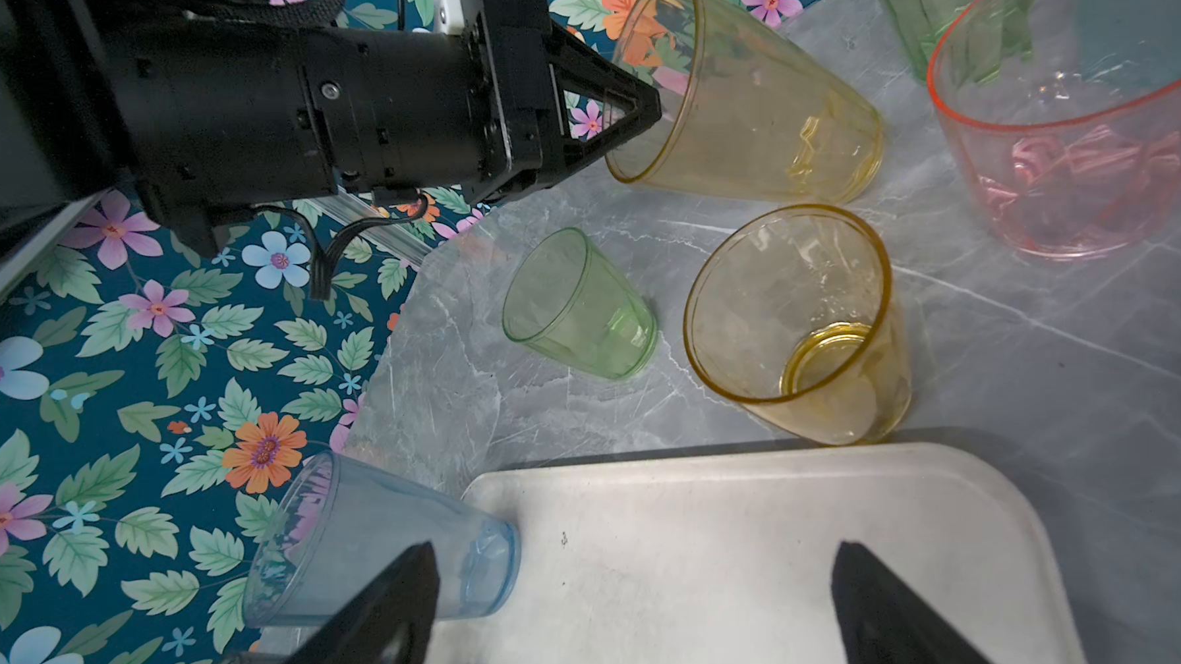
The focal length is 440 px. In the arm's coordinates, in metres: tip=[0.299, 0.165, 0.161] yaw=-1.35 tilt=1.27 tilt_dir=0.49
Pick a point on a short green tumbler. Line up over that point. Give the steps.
Short green tumbler: at (573, 311)
Where the gripper would land: (859, 632)
Gap right in the picture: about -0.091 m
Gap up in the picture: about 0.155 m
Picture right, in the arm's axes = (cos(yaw), sin(yaw)) = (cos(-1.35), sin(-1.35)) = (0.219, -0.976)
Picture up, in the arm's axes = (-sin(yaw), cos(yaw)) = (0.976, 0.219)
Move = gap right * picture right + gap up * picture up = -0.091 * (0.219, -0.976) + 0.155 * (0.976, 0.219) = (0.131, 0.123) m
Target = tip + move = (0.299, 0.165) + (0.131, 0.123) = (0.430, 0.288) m
Distance to move = sqrt(0.131^2 + 0.123^2) = 0.180 m
Lined up before the move (within 0.02 m)? 0.180 >= 0.02, so no
